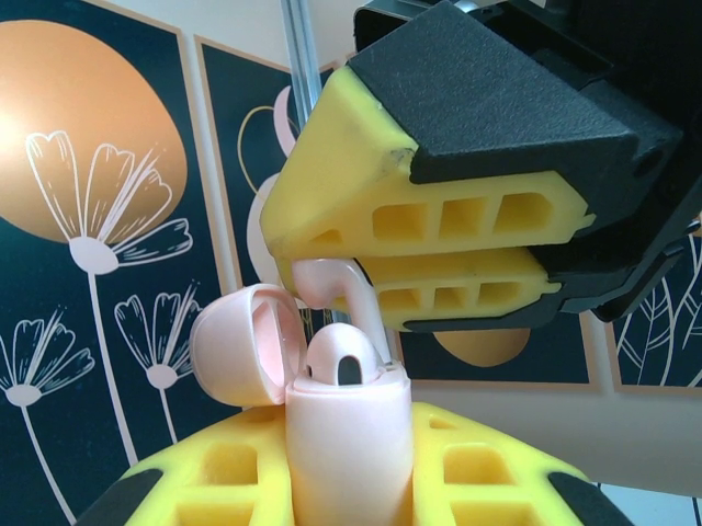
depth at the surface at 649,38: 3.2 in
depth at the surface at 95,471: 18.7 in
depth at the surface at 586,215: 3.2 in
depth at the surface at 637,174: 3.1 in
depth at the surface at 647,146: 2.9 in
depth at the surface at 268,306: 3.2 in
